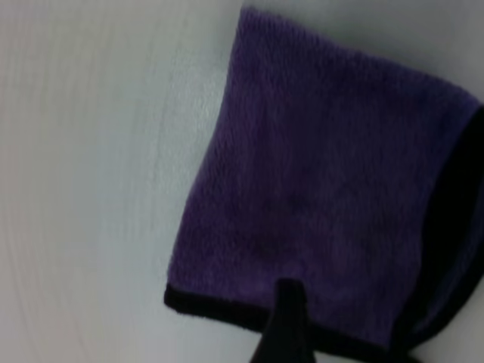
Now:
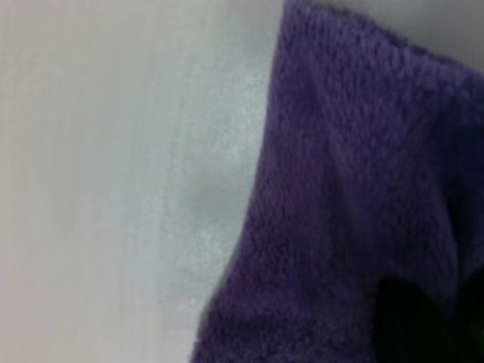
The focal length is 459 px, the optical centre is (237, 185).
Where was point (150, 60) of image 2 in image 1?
[136, 56]
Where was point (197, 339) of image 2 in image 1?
[171, 255]
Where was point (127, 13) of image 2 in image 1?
[121, 26]
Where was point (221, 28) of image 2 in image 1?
[183, 35]
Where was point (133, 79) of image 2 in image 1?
[125, 70]
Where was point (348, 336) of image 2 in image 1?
[273, 241]
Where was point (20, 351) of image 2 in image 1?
[38, 275]
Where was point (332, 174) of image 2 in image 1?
[258, 130]
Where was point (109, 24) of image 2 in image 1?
[109, 33]
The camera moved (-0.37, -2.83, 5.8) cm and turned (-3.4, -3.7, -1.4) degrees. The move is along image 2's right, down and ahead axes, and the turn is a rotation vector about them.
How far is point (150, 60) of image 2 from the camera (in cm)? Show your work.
Match in image 1: (136, 56)
Lens distortion: small
Without the rotation = (136, 56) rotated by (3.4, 3.7, 1.4) degrees = (169, 26)
Disparity in y = 26 - 60 = -34 px
Pixels from centre = 26 - 185 = -159 px
Depth = (focal length * move down - pixels from centre * move ahead) / disparity = (459 * (-2.83) - (-159) * 5.8) / (-34) = (-1298.97 - (-922.2)) / (-34) = -376.77 / (-34) = 11.1 cm
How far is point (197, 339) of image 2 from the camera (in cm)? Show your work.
Match in image 1: (171, 255)
Lens distortion: small
Without the rotation = (171, 255) rotated by (3.4, 3.7, 1.4) degrees = (200, 226)
Disparity in y = 226 - 339 = -113 px
Pixels from centre = 226 - 185 = 41 px
Depth = (focal length * move down - pixels from centre * move ahead) / disparity = (459 * (-2.83) - 41 * 5.8) / (-113) = (-1298.97 - 237.8) / (-113) = -1536.77 / (-113) = 13.6 cm
